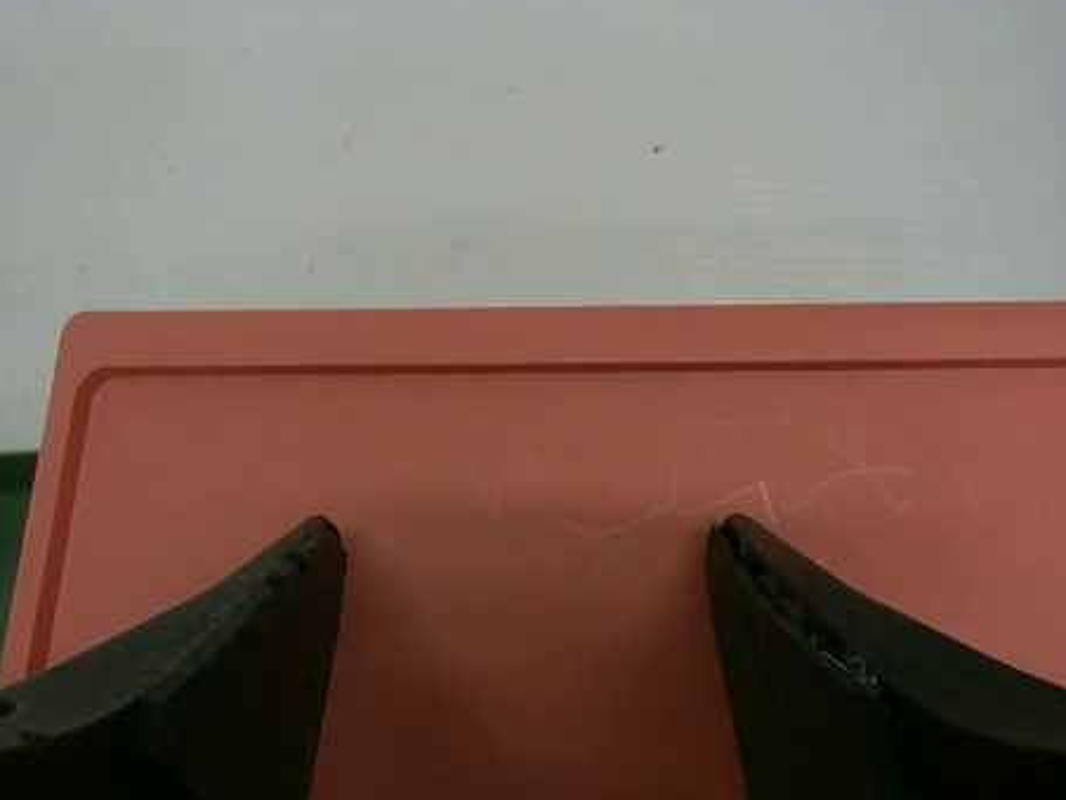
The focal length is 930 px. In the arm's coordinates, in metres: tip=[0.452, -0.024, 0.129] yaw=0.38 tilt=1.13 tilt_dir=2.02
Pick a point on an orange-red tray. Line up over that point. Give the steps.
Orange-red tray: pixel (994, 468)
Spot straight below the gripper: (528, 541)
Offset right in the picture ~ 0.076 m
Offset up in the picture ~ 0.010 m
Picture right, in the arm's axes = (cos(yaw), sin(yaw)) = (cos(0.38), sin(0.38)) = (0.929, 0.371)
Picture up, in the arm's axes = (-sin(yaw), cos(yaw)) = (-0.371, 0.929)
Move = offset right * picture right + offset up * picture up = 0.076 * (0.929, 0.371) + 0.010 * (-0.371, 0.929) = (0.067, 0.037) m
Target = tip + move = (0.452, -0.024) + (0.067, 0.037) = (0.519, 0.013) m
Distance to move = sqrt(0.067**2 + 0.037**2) = 0.077 m
Lined up before the move (within 0.02 m)? 0.077 >= 0.02, so no
